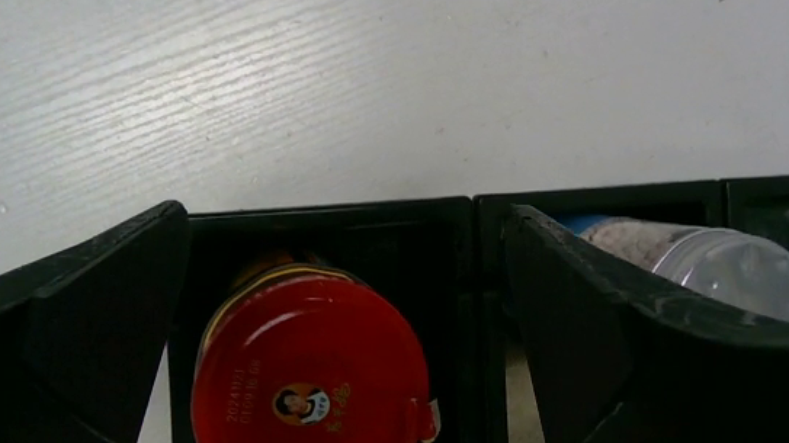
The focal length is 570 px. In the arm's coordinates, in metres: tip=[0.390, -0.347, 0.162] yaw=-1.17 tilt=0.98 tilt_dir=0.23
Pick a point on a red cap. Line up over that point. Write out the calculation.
Red cap: pixel (310, 392)
Spot straight below the gripper: (306, 209)
Offset right in the picture ≈ -0.008 m
Offset up in the picture ≈ -0.048 m
Picture right, in the arm's axes = (cos(yaw), sin(yaw)) = (cos(-1.17), sin(-1.17)) = (0.390, -0.921)
Picture up, in the arm's axes = (-sin(yaw), cos(yaw)) = (0.921, 0.390)
Move = offset right · picture right + offset up · picture up = -0.008 · (0.390, -0.921) + (-0.048) · (0.921, 0.390) = (-0.047, -0.011) m
New position = tip + move = (0.390, -0.347) + (-0.047, -0.011) = (0.343, -0.358) m
Distance to move = √((-0.047)² + (-0.011)²) = 0.048 m
Lined up before the move (within 0.02 m)? 0.048 ≥ 0.02, so no
